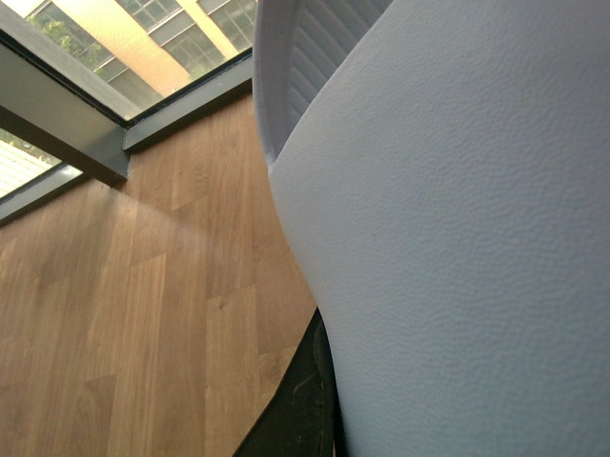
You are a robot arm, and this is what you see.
Prompt: How far from the camera would you say the pale blue slide sandal at (458,237) is (centimetres)?
Response: Approximately 6.0cm.

Prompt: Does the spot at pixel (314,350) lie beyond 10cm of the camera? Return a boolean.
Response: False

Prompt: Compared with the spot at pixel (49,226), is the spot at pixel (410,104) closer to the camera? Return a boolean.
Response: True

Prompt: If I'm looking through this camera, how far away is the spot at pixel (398,117) (centimetres)?
Response: Approximately 6.3cm.

Prompt: From the camera, how far is the spot at pixel (540,236) (centimetres)?
Response: Approximately 5.5cm.

Prompt: depth of the spot at pixel (306,160)
(in centimetres)
Response: Approximately 7.5cm.

